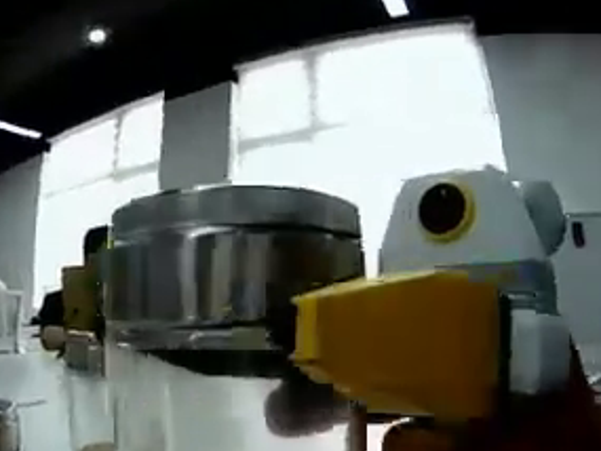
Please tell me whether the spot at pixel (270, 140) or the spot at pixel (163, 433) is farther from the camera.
the spot at pixel (270, 140)

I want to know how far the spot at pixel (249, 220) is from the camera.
0.08 m

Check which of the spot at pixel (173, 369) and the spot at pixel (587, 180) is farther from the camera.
the spot at pixel (587, 180)

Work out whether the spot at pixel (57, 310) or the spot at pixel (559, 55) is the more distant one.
the spot at pixel (559, 55)

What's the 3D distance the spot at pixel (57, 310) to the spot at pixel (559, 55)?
2.90 m

